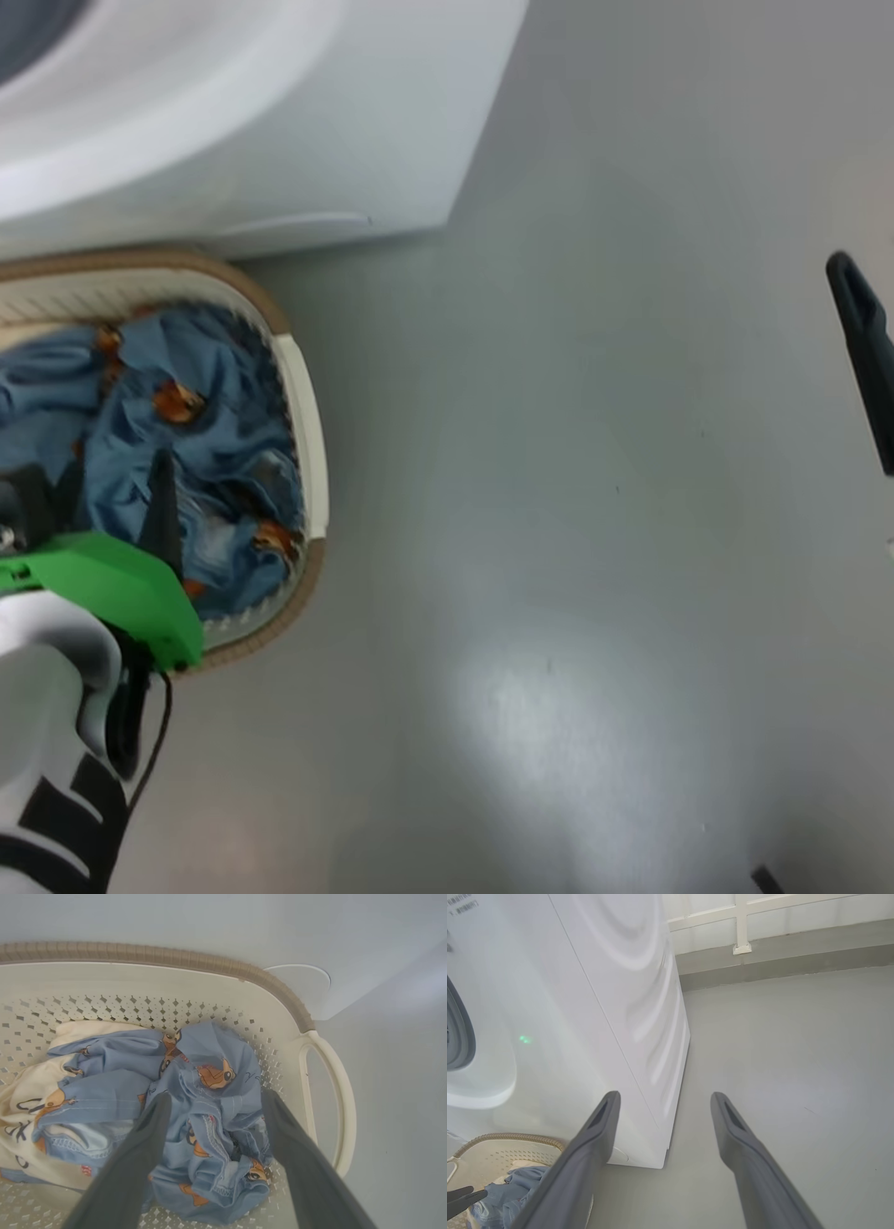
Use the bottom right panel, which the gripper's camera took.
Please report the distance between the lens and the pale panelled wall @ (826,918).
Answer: Close to 38.1 in.
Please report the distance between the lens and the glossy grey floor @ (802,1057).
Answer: Close to 23.6 in.
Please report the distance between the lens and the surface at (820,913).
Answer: Close to 37.7 in.
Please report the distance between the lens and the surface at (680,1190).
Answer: Close to 16.4 in.
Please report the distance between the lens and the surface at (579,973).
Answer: Close to 9.1 in.
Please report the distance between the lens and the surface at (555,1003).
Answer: Close to 7.9 in.
